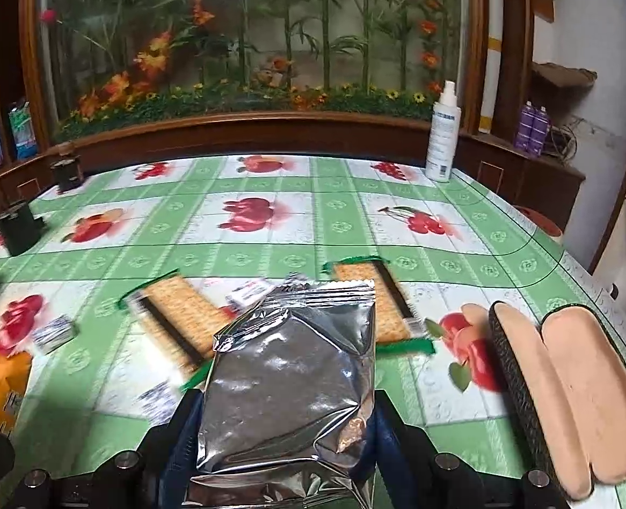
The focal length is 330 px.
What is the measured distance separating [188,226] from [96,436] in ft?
0.83

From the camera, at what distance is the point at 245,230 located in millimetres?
348

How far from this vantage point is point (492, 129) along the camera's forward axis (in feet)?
4.26

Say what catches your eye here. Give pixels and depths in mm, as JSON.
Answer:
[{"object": "silver foil pouch", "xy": [289, 395], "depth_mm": 100}]

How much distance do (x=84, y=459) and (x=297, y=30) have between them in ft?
4.43

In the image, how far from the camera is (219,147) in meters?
1.18

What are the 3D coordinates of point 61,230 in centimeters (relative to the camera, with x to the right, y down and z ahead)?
(-34.1, -4.9, 35.7)

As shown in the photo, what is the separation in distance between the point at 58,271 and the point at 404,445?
14.13 inches

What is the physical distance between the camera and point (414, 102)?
1.19 metres

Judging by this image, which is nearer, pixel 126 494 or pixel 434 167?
pixel 126 494

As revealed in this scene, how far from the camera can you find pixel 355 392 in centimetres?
10.1

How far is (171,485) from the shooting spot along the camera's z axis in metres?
0.06

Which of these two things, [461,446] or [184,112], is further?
[184,112]

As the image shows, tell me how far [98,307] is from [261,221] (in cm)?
19.6

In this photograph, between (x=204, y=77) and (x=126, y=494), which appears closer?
(x=126, y=494)

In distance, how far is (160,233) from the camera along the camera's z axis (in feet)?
1.11

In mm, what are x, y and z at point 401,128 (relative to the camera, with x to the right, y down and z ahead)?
(346, -500, 1192)

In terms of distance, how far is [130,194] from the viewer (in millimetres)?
449
